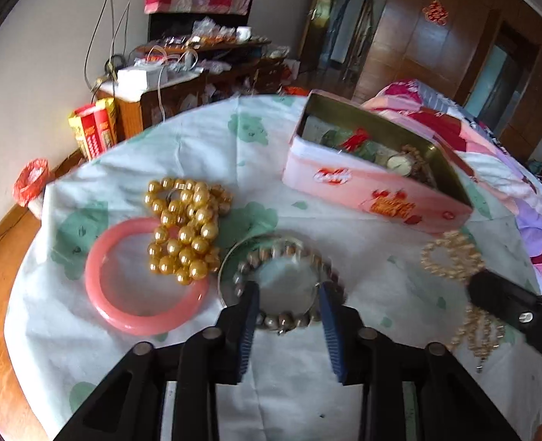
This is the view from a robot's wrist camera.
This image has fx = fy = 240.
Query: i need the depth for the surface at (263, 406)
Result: 91mm
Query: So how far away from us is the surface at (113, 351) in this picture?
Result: 88mm
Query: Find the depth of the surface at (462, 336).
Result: 84mm
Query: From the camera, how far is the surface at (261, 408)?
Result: 90mm
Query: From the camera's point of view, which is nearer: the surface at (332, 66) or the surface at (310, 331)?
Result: the surface at (310, 331)
